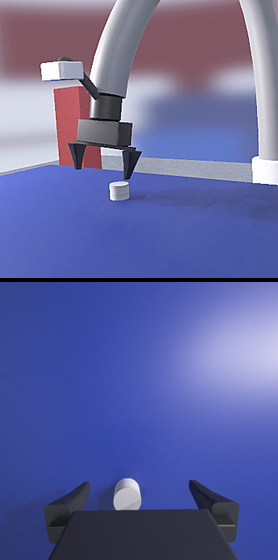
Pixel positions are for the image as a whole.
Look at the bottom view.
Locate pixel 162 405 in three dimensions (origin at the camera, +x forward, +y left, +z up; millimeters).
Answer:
(189, -29, 19)

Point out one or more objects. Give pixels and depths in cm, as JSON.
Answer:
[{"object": "cylinder", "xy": [127, 495], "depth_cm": 16.9}]

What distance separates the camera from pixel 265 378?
0.199 m

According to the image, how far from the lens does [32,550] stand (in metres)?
0.187

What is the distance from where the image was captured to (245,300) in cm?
18.9

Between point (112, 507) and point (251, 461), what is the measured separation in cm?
19.3

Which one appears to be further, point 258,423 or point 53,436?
point 258,423

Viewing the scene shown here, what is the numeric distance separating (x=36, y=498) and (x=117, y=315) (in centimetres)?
24.4

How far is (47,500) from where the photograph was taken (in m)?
0.184

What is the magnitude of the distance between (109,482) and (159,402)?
0.392 ft

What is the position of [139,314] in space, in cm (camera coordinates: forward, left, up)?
(17.9, -0.1, 12.6)

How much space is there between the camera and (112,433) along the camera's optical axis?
18.6 centimetres

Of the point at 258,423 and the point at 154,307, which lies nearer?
the point at 154,307

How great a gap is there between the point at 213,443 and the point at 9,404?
0.840 feet

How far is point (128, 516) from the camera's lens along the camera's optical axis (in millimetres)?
88

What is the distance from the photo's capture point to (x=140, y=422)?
0.188 m

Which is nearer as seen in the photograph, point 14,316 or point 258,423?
point 14,316

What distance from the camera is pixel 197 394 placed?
192 millimetres
